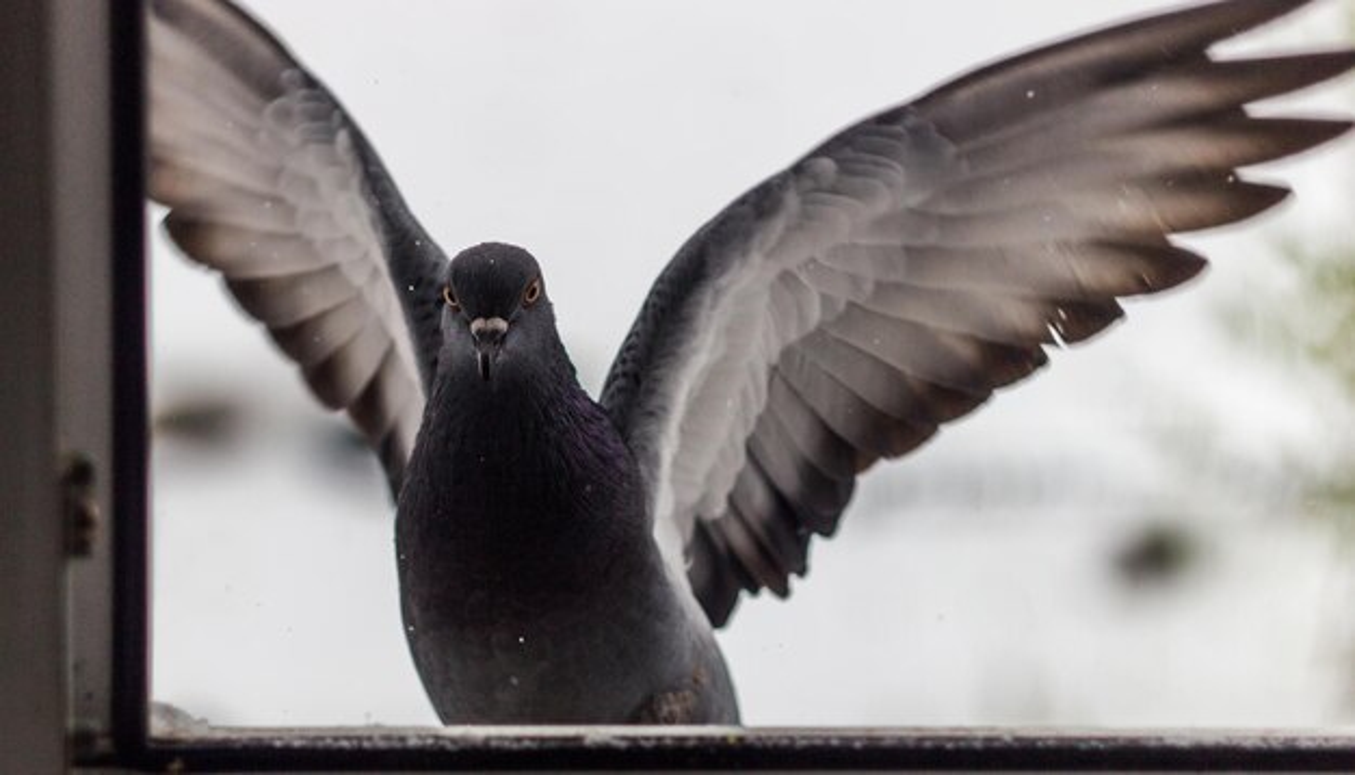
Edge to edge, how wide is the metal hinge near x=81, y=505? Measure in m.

0.013 meters.

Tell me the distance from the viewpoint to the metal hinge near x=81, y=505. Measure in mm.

842 millimeters.

